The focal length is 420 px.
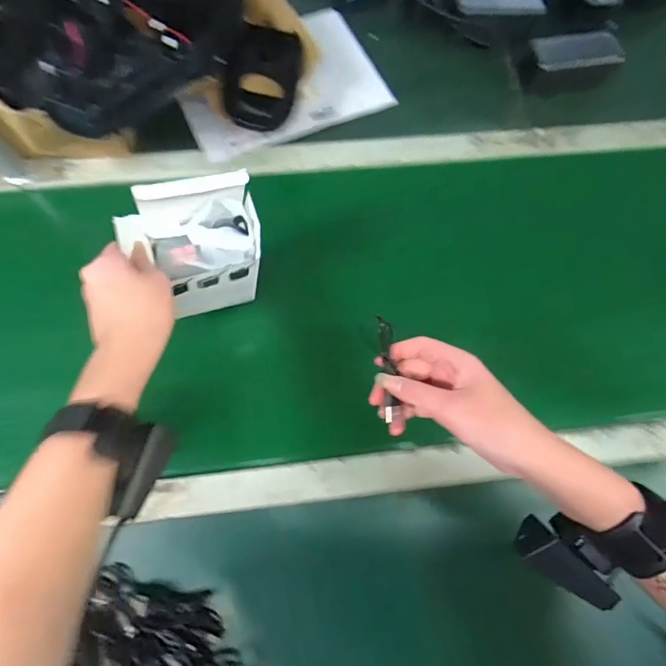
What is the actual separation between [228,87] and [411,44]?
334 mm

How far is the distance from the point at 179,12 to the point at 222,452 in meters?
0.546

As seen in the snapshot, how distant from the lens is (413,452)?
1.579 ft

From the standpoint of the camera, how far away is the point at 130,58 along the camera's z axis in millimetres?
503

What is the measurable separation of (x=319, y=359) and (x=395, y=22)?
577 millimetres

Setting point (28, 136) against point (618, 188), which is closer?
point (28, 136)

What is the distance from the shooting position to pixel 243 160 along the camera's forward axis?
0.610 m

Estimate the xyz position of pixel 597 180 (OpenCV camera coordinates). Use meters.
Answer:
(0.394, -0.227, 0.630)

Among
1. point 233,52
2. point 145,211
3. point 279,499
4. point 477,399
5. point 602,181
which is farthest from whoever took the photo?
point 602,181

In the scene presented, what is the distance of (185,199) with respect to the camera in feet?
1.306

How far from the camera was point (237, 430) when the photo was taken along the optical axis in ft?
1.898

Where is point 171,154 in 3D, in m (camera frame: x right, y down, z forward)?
(-0.229, -0.253, 0.598)

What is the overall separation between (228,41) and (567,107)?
55.1 centimetres

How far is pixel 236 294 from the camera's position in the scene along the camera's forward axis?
493 millimetres

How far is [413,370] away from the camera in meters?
0.333

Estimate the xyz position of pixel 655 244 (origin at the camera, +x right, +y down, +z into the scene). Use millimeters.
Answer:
(602, -164, 788)

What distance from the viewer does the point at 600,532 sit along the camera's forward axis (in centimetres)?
27.1

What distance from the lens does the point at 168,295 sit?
33.8cm

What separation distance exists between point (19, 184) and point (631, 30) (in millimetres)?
1006

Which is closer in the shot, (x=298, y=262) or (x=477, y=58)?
(x=298, y=262)

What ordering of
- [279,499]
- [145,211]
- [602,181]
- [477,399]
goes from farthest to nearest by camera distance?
[602,181] → [279,499] → [145,211] → [477,399]

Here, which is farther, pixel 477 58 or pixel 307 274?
pixel 477 58

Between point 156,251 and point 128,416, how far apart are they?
19.4 cm
